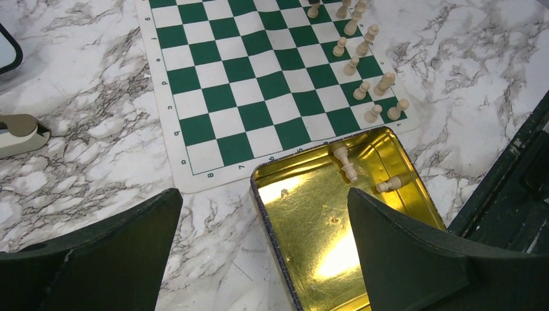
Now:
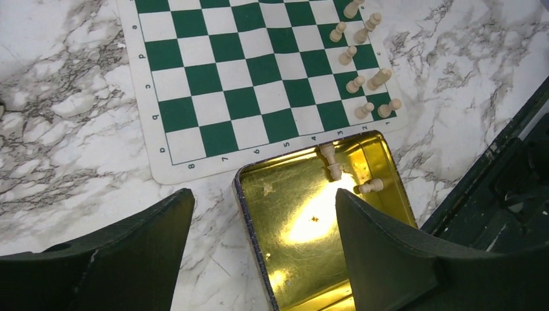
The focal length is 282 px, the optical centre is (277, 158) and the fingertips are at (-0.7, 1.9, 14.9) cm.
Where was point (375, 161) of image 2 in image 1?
[389, 159]
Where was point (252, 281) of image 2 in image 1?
[274, 286]
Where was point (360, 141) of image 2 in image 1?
[372, 142]
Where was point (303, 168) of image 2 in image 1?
[318, 171]
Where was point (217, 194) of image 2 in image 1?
[235, 200]
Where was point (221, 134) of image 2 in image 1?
[237, 144]
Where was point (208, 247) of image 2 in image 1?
[229, 252]
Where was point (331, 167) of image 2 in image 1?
[345, 167]
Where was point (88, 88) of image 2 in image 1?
[119, 113]
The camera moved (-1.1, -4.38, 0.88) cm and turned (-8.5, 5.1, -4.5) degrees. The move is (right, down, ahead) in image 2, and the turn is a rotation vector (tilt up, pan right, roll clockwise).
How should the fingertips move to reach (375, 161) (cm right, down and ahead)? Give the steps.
In image 1: (389, 159)
Lens distortion: small
Without the rotation = (389, 159) rotated by (8.5, -5.1, 4.5) degrees = (363, 125)
Disparity in y = 125 - 161 = -36 px
Pixels from centre = 125 - 158 = -33 px
Depth = (focal length × move down - pixels from centre × move ahead) / disparity = (282 × (-4.38) - (-33) × 0.88) / (-36) = (-1235.16 - (-29.04)) / (-36) = -1206.12 / (-36) = 33.5 cm
Right of the camera = (x - centre x) × depth / focal length = (375 - 277) × 33.5 / 282 = 11.6 cm
Down from the camera = (y - centre y) × depth / focal length = (161 - 158) × 33.5 / 282 = 0.4 cm
From the fingertips = (right, down, depth) - fingertips = (11.6, 0.4, 33.5) - (-0.7, 1.9, 14.9) = (12.3, -1.5, 18.6) cm
Between the fingers? no
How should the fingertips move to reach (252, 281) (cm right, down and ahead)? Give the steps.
In image 1: (274, 286)
Lens distortion: small
Without the rotation = (274, 286) rotated by (8.5, -5.1, 4.5) degrees = (242, 237)
Disparity in y = 237 - 281 = -44 px
Pixels from centre = 237 - 158 = 79 px
Depth = (focal length × move down - pixels from centre × move ahead) / disparity = (282 × (-4.38) - 79 × 0.88) / (-44) = (-1235.16 - 69.52) / (-44) = -1304.68 / (-44) = 29.7 cm
Right of the camera = (x - centre x) × depth / focal length = (252 - 277) × 29.7 / 282 = -2.6 cm
Down from the camera = (y - centre y) × depth / focal length = (281 - 158) × 29.7 / 282 = 13.0 cm
From the fingertips = (right, down, depth) - fingertips = (-2.6, 13.0, 29.7) - (-0.7, 1.9, 14.9) = (-1.9, 11.1, 14.8) cm
Between the fingers? no
